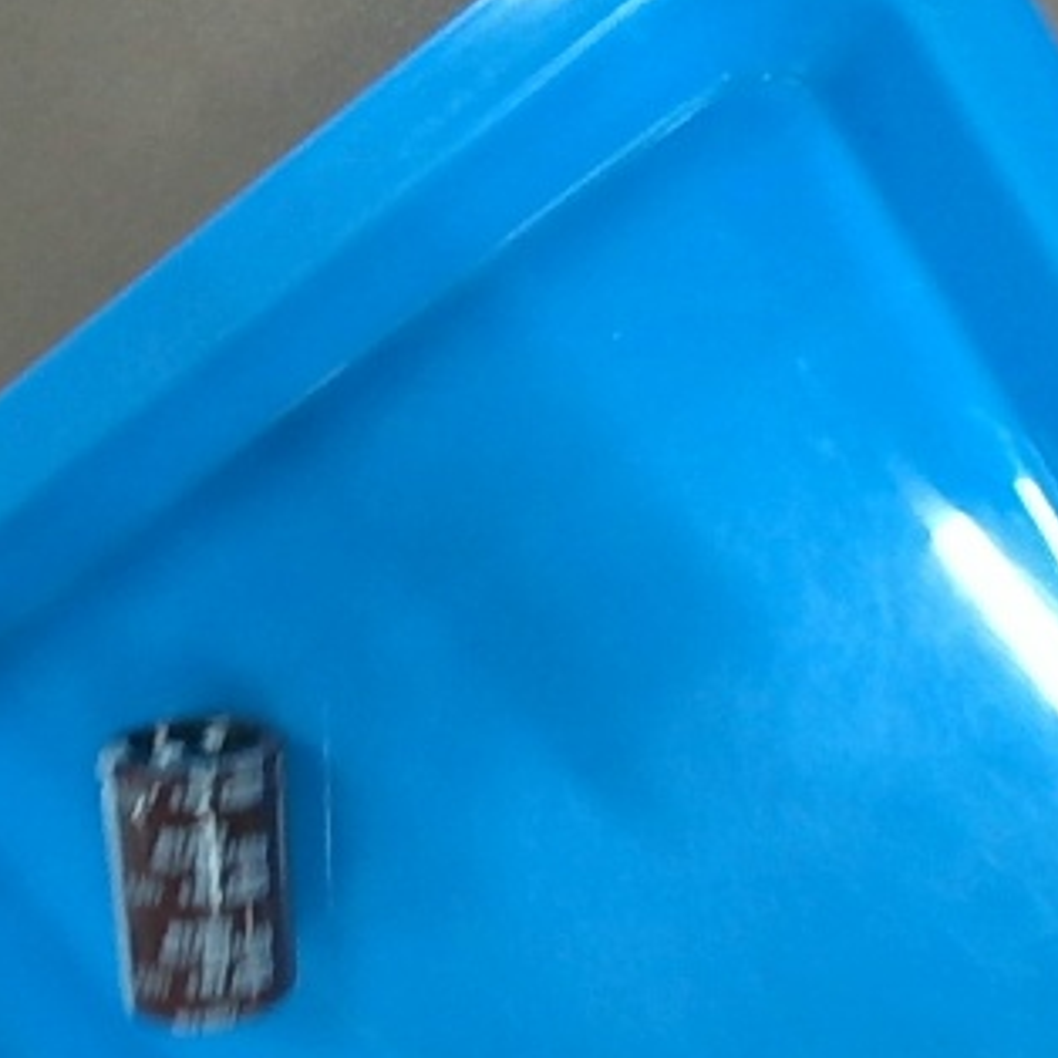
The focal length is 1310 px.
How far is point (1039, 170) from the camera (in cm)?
16.9
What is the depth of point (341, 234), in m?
0.176
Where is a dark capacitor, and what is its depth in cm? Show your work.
Pixel: (197, 867)
Opposite edges: (190, 720), (208, 1029)
Span in the image = √((208 - 190)² + (1029 - 720)²) = 310 px
Real span ≈ 5.1 cm
Distance from the camera = focal length · real span / span in the image = 1310 · 5.1 / 310 = 21.6 cm
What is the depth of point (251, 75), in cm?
20.2
